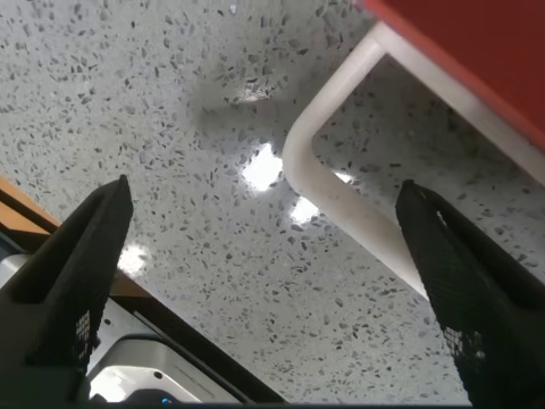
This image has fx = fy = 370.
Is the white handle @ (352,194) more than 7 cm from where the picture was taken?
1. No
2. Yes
2
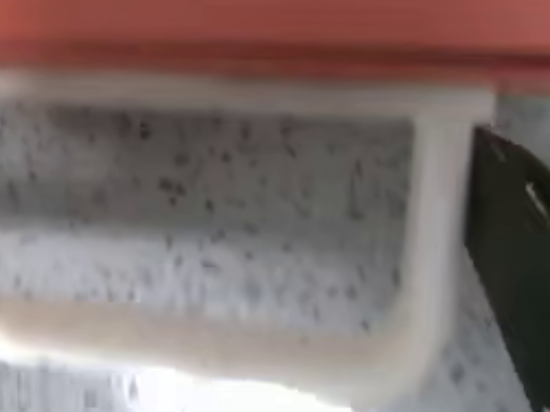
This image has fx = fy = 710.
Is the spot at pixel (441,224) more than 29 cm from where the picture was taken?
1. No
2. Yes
1
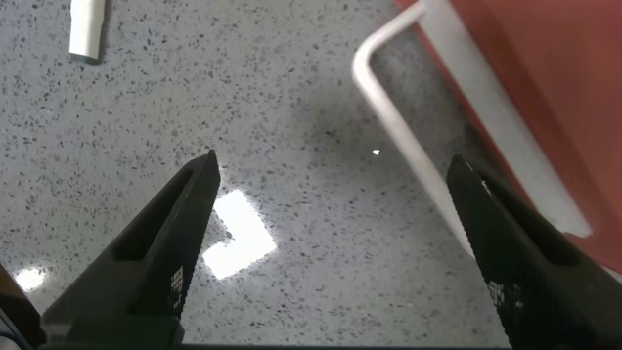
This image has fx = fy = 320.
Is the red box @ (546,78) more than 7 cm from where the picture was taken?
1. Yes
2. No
1
